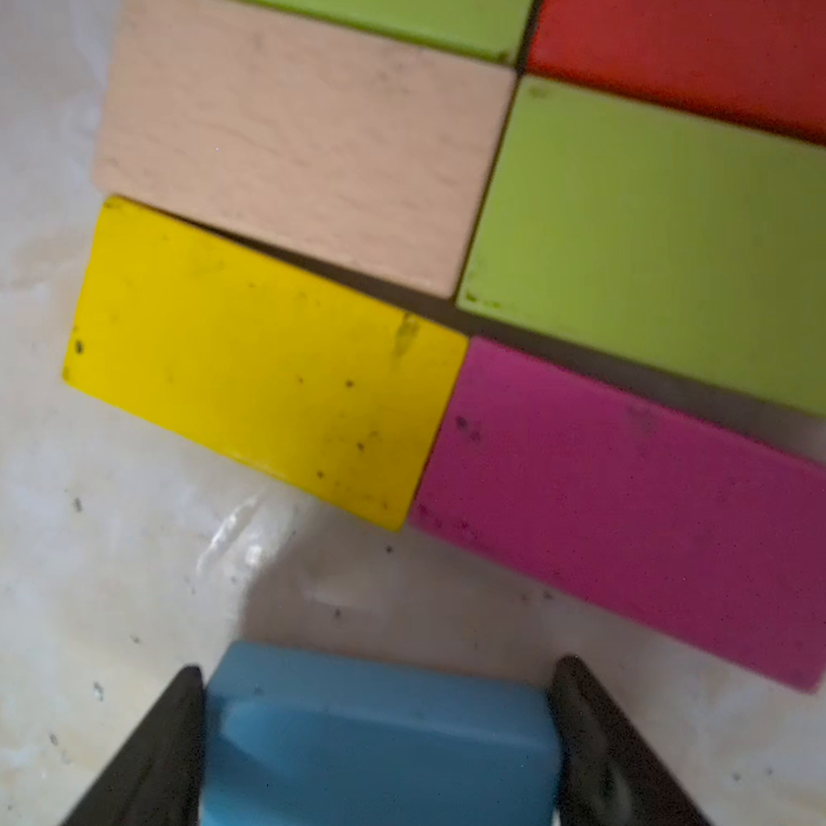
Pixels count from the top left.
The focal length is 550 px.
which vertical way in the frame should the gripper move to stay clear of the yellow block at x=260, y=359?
down
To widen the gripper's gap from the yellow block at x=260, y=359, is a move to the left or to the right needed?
right
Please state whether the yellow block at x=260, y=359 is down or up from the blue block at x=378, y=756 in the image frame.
up
